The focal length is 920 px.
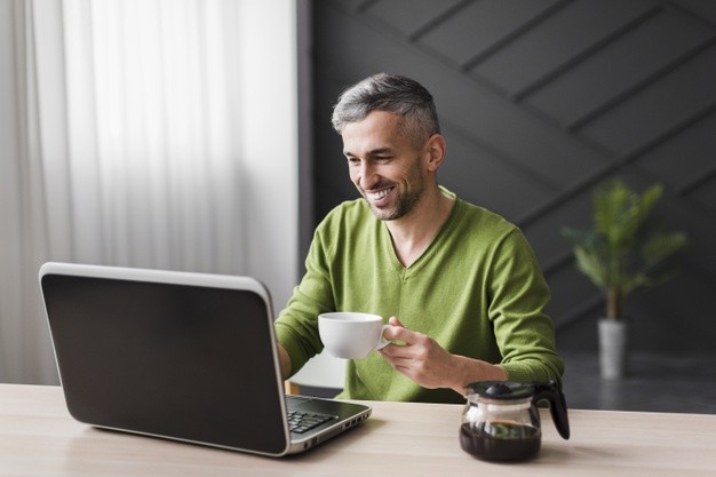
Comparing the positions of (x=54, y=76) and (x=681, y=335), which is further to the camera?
(x=681, y=335)

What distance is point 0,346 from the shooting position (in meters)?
3.19

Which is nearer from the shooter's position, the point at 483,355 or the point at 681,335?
the point at 483,355

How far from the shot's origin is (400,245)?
199 cm

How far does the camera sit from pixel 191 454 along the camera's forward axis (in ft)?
4.26

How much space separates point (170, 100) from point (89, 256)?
677 mm

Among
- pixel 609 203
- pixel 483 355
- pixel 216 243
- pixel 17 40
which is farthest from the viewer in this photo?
pixel 609 203

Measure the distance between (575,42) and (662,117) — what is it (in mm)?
593

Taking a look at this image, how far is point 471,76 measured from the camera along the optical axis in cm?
478

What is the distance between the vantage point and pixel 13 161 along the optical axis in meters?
3.16

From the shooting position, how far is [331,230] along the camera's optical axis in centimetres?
208

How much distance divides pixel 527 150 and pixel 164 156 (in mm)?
2073

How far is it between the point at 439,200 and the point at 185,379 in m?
0.85

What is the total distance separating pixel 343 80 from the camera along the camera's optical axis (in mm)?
4777

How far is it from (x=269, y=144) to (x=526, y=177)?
5.26ft

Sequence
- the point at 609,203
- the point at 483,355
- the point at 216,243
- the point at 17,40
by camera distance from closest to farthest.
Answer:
the point at 483,355
the point at 17,40
the point at 216,243
the point at 609,203

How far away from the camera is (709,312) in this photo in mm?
4820

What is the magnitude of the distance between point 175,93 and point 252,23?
442 mm

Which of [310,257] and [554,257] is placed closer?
[310,257]

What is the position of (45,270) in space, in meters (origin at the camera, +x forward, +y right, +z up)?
(1.34, -0.45, -0.05)

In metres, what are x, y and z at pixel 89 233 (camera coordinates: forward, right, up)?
(3.47, -1.01, 0.02)

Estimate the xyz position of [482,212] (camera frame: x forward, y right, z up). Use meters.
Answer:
(1.93, 0.26, 0.06)

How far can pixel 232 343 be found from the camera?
1223mm
